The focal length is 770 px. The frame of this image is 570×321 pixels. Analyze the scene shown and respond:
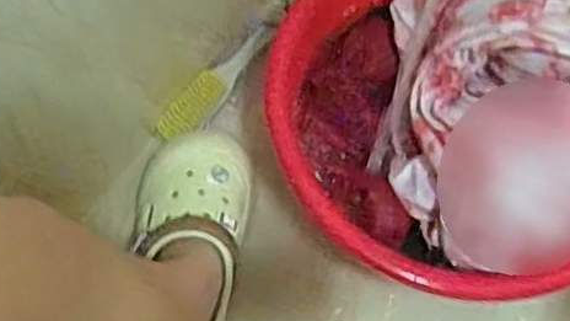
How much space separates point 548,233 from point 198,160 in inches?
12.51

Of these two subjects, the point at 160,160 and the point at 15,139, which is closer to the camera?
the point at 15,139

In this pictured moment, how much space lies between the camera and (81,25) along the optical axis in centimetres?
52.6

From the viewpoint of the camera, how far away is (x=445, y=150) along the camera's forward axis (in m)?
0.69

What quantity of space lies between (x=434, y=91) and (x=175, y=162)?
25.0 centimetres

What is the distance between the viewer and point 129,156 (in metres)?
0.76

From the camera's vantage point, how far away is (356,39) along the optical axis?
2.501 feet

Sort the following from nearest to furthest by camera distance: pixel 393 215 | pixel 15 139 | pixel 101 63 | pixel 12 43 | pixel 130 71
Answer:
pixel 12 43 → pixel 15 139 → pixel 101 63 → pixel 130 71 → pixel 393 215

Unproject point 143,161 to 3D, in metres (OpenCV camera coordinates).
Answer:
(-0.147, 0.001, 0.783)

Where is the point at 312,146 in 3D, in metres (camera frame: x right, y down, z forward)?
(0.026, -0.013, 0.734)

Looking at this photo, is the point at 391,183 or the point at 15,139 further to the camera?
the point at 391,183

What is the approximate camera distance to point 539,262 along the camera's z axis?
25.97 inches

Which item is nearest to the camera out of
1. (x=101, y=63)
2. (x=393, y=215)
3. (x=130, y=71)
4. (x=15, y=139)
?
(x=15, y=139)

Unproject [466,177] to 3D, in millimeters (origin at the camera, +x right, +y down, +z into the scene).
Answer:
(160, 15, 692)

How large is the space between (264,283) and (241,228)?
0.06 m

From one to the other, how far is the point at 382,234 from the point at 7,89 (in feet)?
1.24

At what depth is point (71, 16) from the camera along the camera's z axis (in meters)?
0.51

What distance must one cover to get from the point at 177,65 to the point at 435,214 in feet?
0.93

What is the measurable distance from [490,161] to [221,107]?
28.8 cm

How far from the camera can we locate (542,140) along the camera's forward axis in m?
0.66

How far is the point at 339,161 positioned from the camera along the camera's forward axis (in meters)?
0.74

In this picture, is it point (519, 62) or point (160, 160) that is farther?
point (160, 160)

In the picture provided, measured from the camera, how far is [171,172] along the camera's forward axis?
0.73 m
